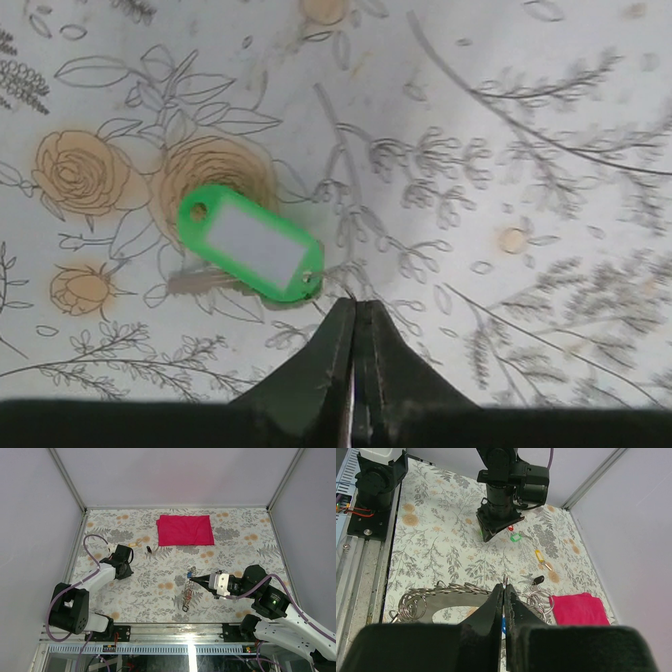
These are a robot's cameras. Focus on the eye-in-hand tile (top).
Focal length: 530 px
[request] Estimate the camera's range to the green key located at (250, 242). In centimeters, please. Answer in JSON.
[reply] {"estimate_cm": 15.4}
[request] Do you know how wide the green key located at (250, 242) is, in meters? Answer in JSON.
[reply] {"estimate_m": 0.023}
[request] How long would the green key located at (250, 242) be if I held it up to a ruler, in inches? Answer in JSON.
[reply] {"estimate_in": 2.0}
